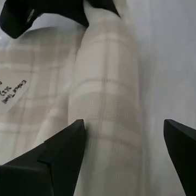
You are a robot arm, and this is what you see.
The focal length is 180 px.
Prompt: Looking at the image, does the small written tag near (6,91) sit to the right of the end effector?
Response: No

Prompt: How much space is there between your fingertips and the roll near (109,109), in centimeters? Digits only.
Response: 1.8

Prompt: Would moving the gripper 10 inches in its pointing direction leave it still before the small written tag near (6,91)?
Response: No

